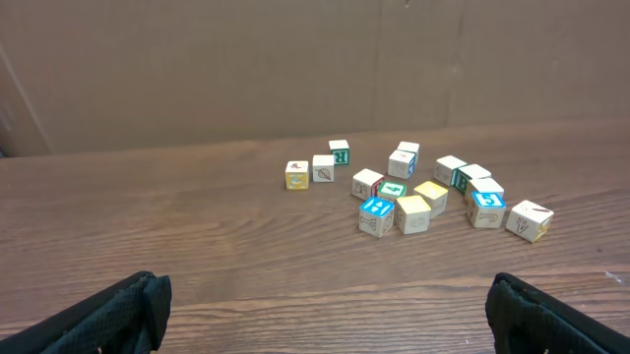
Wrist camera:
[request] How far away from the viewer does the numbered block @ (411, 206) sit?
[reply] roughly 14.1 inches
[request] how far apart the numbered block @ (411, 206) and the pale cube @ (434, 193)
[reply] roughly 1.7 inches
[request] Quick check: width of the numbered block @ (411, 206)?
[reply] roughly 1.4 inches
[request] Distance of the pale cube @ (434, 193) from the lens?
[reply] roughly 15.1 inches
